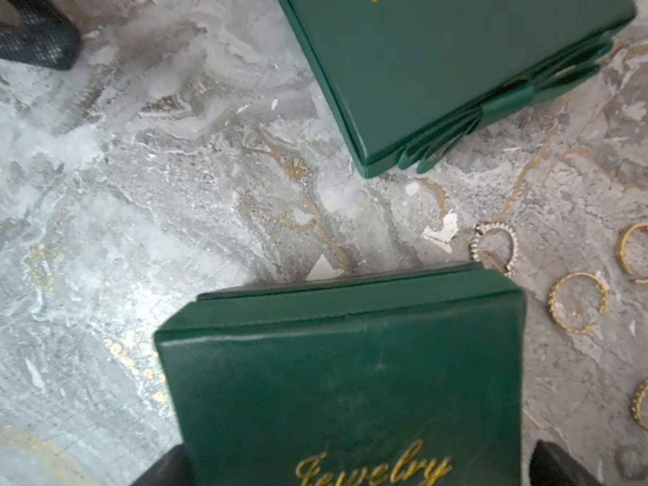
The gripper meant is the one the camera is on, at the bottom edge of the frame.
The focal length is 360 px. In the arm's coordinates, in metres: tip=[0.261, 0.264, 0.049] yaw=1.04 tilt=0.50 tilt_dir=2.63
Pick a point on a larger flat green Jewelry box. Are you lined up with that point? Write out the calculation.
Larger flat green Jewelry box: at (442, 45)
Where the gripper would land: (370, 465)
Offset right in the image ≈ 0.019 m
Offset up in the image ≈ 0.105 m
Image right, in the arm's axes = (cos(yaw), sin(yaw)) = (cos(1.04), sin(1.04)) = (0.506, 0.862)
Image up, in the arm's axes = (-sin(yaw), cos(yaw)) = (-0.862, 0.506)
Move = offset right × image right + offset up × image up = 0.019 × (0.506, 0.862) + 0.105 × (-0.862, 0.506) = (-0.081, 0.070) m
Target = tip + move = (0.261, 0.264) + (-0.081, 0.070) = (0.180, 0.334) m
Length of the move = √((-0.081)² + 0.070²) = 0.107 m
Lined up (within 0.02 m)? 0.107 ≥ 0.02, so no
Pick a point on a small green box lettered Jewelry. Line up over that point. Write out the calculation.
Small green box lettered Jewelry: at (346, 389)
Where the gripper would land: (370, 465)
Offset right in the image ≈ -0.006 m
Offset up in the image ≈ 0.022 m
Image right, in the arm's axes = (cos(yaw), sin(yaw)) = (cos(1.04), sin(1.04)) = (0.506, 0.862)
Image up, in the arm's axes = (-sin(yaw), cos(yaw)) = (-0.862, 0.506)
Move = offset right × image right + offset up × image up = -0.006 × (0.506, 0.862) + 0.022 × (-0.862, 0.506) = (-0.022, 0.006) m
Target = tip + move = (0.261, 0.264) + (-0.022, 0.006) = (0.239, 0.270) m
Length of the move = √((-0.022)² + 0.006²) = 0.023 m
Lined up to begin with (within 0.02 m)? 0.023 ≥ 0.02, so no
